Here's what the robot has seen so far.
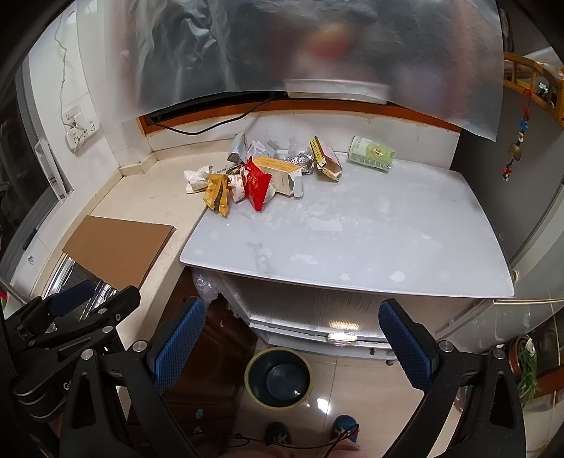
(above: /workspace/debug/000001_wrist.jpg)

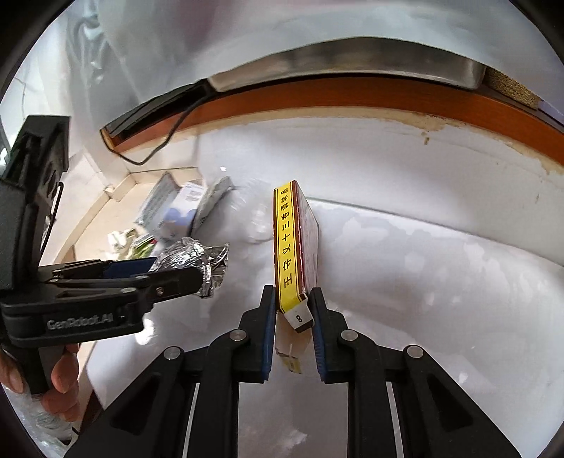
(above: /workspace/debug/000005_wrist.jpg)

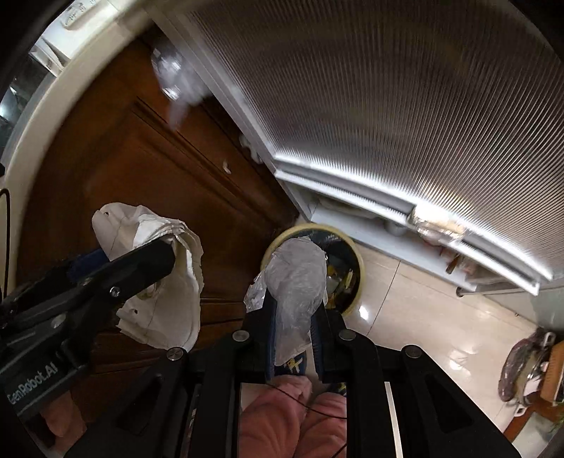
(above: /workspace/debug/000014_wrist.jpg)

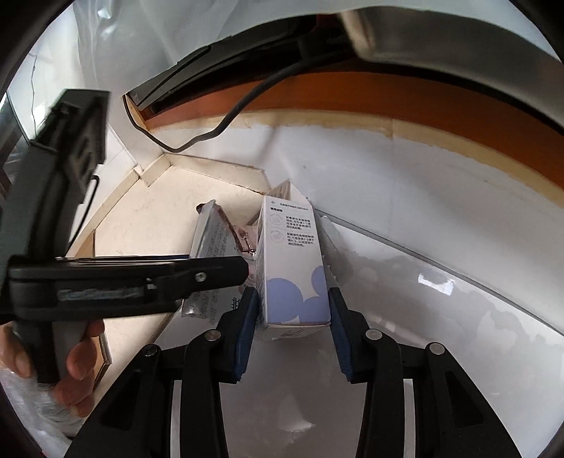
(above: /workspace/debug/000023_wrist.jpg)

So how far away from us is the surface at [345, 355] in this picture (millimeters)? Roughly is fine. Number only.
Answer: 74
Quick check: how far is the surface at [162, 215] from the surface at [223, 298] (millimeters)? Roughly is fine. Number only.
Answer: 272
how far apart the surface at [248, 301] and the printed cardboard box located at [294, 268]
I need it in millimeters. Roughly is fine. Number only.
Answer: 31
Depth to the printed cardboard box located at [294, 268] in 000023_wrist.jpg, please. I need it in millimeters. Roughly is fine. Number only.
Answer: 118
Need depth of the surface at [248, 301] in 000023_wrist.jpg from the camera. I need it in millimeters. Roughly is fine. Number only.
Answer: 103
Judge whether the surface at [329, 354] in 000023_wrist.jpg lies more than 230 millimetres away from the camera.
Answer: no
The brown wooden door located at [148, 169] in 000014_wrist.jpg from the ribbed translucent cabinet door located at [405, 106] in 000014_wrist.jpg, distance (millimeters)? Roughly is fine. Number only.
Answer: 289
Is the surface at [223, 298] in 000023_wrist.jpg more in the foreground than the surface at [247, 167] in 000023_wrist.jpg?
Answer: yes
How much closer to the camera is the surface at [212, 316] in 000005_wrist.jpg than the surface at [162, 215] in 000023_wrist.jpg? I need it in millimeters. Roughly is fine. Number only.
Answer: 150
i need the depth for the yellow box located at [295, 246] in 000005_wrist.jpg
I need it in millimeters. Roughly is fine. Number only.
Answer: 133
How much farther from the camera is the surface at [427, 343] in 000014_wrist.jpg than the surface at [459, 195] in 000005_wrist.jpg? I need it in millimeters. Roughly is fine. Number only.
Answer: 392
